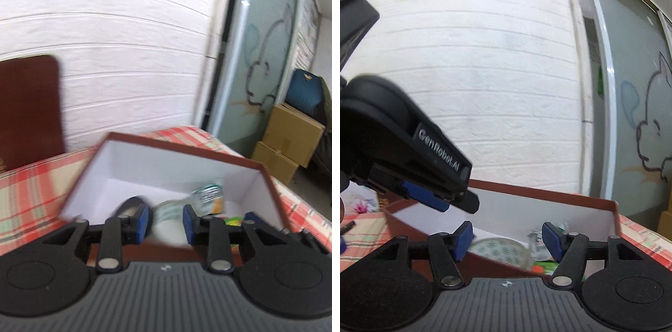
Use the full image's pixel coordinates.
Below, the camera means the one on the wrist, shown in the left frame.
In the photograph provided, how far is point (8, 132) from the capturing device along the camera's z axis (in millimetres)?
277

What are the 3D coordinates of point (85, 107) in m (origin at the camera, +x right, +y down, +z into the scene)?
(-0.184, -0.135, 0.399)

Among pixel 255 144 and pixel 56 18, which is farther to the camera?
pixel 255 144

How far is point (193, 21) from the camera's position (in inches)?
17.37

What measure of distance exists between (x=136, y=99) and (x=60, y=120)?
21.0 centimetres

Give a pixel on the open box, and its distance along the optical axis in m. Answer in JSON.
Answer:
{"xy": [185, 148], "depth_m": 0.299}

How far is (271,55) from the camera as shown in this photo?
2.634ft

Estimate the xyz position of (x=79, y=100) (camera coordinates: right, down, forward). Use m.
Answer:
(-0.193, -0.147, 0.378)

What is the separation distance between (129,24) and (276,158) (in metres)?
1.048

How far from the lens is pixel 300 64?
3.644ft

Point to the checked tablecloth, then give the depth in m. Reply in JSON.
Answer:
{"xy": [16, 194], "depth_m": 0.263}

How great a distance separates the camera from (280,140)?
100.8 centimetres

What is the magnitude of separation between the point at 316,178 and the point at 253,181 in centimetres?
166.4

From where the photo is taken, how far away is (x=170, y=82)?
1.727 feet

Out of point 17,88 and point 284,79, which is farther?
point 284,79

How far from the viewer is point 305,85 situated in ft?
3.191

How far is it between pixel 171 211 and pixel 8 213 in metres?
0.271

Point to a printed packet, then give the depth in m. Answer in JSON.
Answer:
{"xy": [208, 197], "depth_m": 0.309}

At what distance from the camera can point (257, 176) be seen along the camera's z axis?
30.6 cm

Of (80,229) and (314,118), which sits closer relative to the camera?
(80,229)
